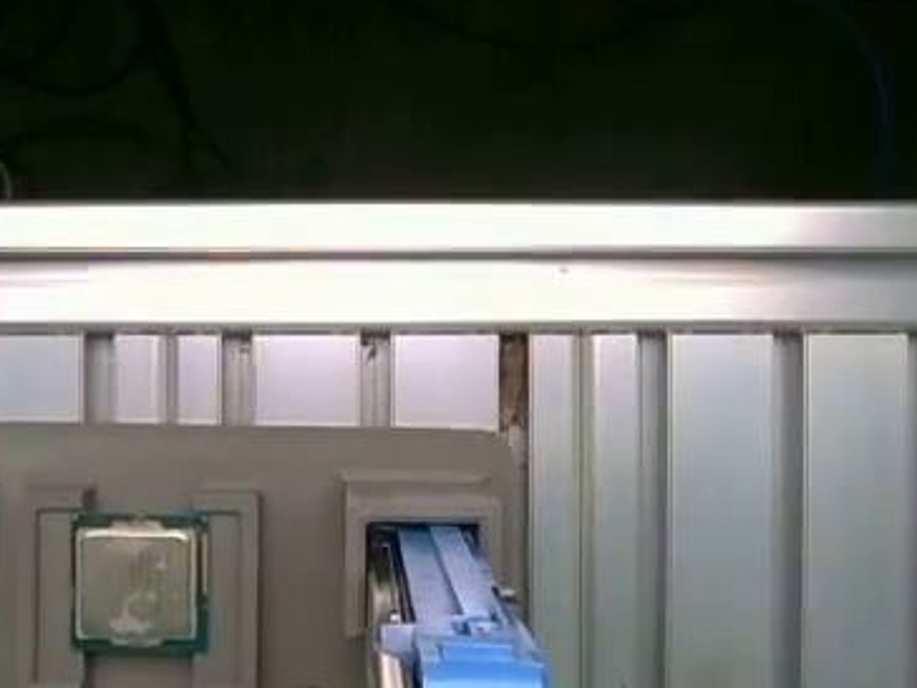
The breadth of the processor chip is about 3.5 cm.
